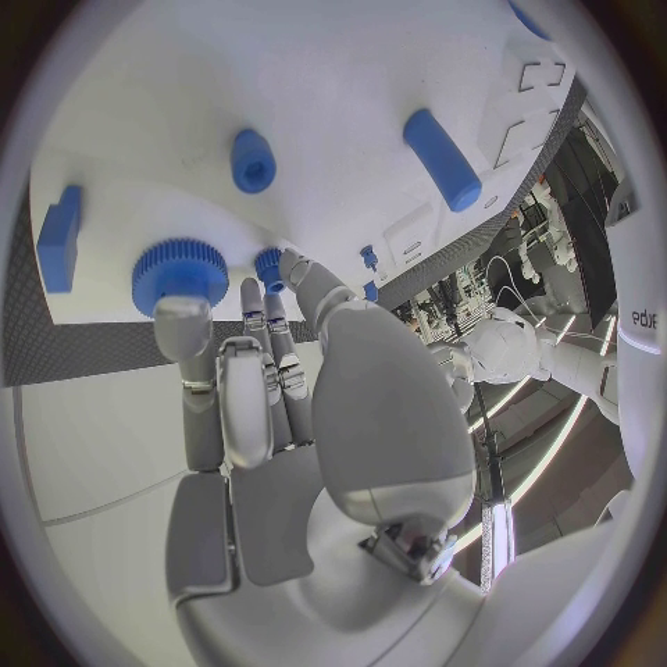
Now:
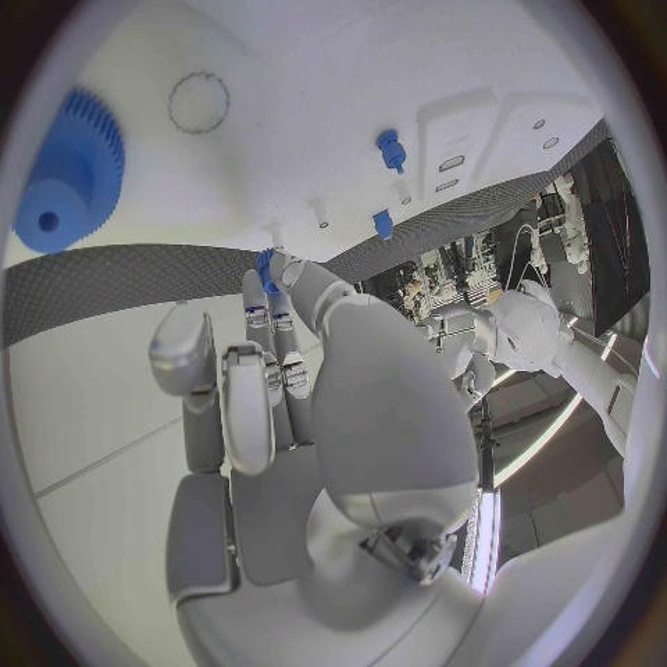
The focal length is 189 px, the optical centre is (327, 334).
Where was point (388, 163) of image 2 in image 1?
[367, 266]
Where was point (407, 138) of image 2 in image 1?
[379, 247]
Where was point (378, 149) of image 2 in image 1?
[361, 256]
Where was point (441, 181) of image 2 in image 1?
[407, 258]
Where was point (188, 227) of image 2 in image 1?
[243, 312]
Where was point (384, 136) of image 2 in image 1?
[363, 252]
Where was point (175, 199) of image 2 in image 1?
[242, 299]
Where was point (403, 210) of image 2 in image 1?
[385, 278]
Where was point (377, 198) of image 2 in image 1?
[364, 278]
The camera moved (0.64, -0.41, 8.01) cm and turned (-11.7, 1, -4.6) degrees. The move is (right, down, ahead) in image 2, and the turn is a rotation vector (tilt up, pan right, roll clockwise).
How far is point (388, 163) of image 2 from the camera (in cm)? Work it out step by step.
Match in image 1: (367, 266)
Lens distortion: too large to triangulate
Depth ~ 9.6 cm
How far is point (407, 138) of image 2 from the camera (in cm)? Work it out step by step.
Match in image 1: (379, 247)
Lens distortion: too large to triangulate
Depth ~ 9.2 cm
